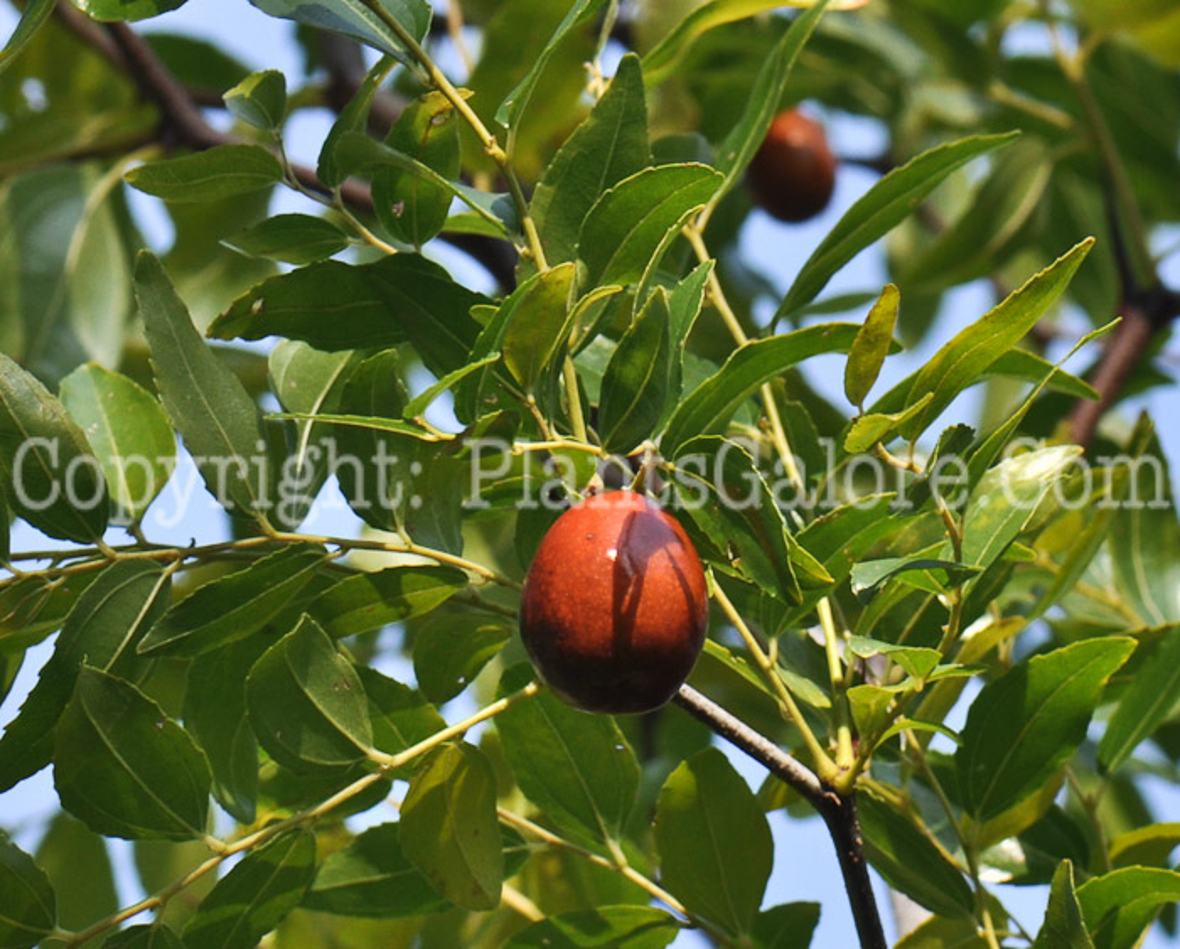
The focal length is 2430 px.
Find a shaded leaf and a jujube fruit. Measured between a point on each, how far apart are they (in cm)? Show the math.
Shaded leaf: at (199, 393), depth ≈ 33.3 cm
Jujube fruit: at (614, 605), depth ≈ 30.9 cm
Offset in the image plane ≈ 6.3 cm
Depth offset = 33.3 - 30.9 = 2.4 cm
Total distance = √(offset in the image plane² + depth offset²) = √(6.3² + 2.4²) = 6.7 cm
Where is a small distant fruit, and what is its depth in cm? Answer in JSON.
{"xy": [793, 169], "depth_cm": 63.3}
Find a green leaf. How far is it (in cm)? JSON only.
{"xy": [361, 309], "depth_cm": 33.7}
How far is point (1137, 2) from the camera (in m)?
0.57
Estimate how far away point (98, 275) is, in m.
0.55
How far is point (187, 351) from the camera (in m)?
0.33
